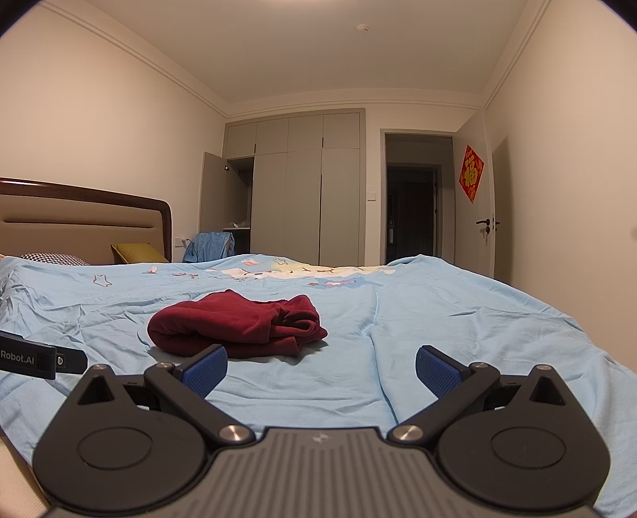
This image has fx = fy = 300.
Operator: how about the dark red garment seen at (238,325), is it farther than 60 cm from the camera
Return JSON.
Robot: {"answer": false}
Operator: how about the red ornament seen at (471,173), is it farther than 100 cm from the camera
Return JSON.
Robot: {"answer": true}
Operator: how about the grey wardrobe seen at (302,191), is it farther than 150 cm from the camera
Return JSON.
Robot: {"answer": true}
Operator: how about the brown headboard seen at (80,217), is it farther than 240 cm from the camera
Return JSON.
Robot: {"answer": false}
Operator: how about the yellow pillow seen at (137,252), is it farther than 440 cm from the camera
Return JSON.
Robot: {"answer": false}
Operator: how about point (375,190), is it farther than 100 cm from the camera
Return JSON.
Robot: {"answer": true}
